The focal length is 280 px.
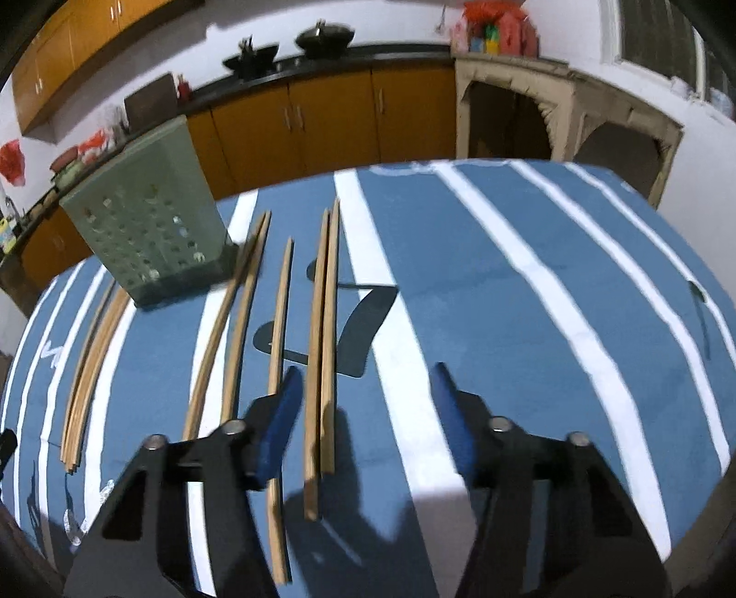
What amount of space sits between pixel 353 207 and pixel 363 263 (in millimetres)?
91

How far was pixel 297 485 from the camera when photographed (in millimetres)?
124

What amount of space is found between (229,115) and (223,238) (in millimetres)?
1219

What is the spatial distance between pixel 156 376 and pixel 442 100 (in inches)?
59.42

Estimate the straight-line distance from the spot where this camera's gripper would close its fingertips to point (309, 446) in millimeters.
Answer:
55

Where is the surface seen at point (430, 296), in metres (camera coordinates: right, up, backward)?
(0.045, 0.002, -0.202)

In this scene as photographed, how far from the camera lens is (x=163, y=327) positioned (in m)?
0.21

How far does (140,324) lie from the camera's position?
21.2 cm

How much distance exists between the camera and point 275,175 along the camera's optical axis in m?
1.31

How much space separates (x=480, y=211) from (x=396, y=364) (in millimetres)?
195

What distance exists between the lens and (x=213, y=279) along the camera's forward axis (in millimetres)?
235

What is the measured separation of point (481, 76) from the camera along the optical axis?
795 millimetres

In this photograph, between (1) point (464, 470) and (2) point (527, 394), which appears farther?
(2) point (527, 394)

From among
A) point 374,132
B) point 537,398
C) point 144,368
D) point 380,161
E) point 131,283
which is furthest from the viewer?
point 380,161

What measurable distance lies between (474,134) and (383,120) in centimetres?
51.0

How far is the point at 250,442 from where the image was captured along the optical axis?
71 mm

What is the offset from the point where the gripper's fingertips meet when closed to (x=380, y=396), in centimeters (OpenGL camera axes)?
(0.6, -2.0, -2.7)

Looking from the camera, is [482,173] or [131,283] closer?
[131,283]

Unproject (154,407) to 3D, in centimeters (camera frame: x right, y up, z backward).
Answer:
(-15.9, -8.1, -15.5)

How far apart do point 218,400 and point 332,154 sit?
1379 mm

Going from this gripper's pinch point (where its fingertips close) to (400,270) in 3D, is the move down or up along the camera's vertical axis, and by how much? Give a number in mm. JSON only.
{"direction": "up", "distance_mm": 59}

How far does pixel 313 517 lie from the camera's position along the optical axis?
110mm

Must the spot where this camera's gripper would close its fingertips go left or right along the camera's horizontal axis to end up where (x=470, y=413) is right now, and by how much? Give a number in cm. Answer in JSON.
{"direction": "right", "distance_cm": 3.2}

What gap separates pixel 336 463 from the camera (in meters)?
0.13

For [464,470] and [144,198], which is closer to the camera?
[464,470]

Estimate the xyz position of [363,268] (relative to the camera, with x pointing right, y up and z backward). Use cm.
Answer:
(-0.4, 2.4, -22.9)

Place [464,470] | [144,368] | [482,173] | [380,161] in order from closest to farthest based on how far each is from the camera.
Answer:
1. [464,470]
2. [144,368]
3. [482,173]
4. [380,161]
